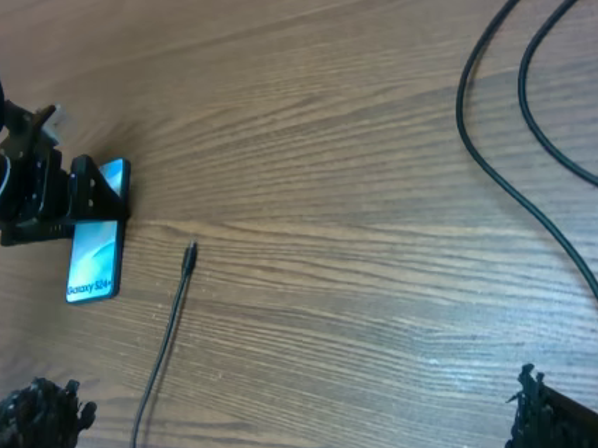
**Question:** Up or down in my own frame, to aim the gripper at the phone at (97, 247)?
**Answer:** down

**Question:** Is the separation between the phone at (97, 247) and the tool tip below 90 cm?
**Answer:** yes

